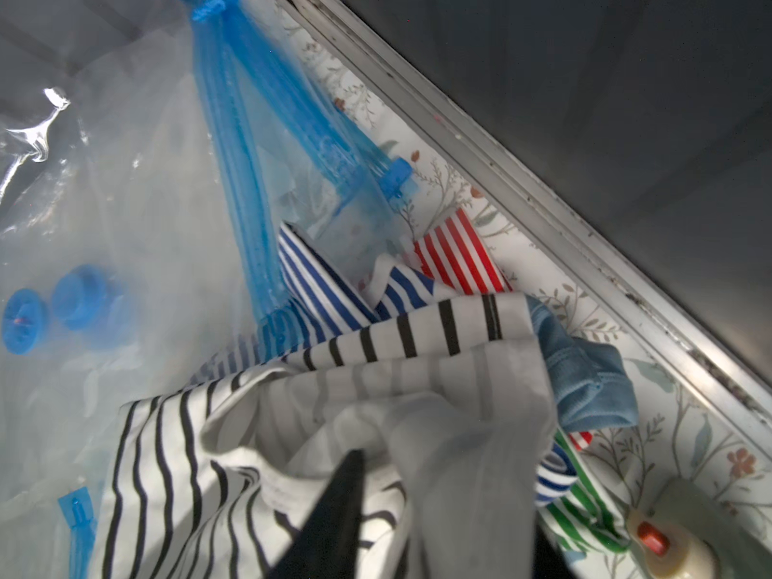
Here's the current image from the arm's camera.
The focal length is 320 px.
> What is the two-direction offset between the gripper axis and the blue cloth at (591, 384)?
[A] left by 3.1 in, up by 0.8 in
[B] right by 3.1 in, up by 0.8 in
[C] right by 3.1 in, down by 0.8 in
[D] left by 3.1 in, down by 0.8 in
C
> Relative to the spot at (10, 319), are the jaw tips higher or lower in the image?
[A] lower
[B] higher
A
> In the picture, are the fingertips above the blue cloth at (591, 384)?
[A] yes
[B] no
B
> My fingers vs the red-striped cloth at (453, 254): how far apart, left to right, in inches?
Right by 0.7 in
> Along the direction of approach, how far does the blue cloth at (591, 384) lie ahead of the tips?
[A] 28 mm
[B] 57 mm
B
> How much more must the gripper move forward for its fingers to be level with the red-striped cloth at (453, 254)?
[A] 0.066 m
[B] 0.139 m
B
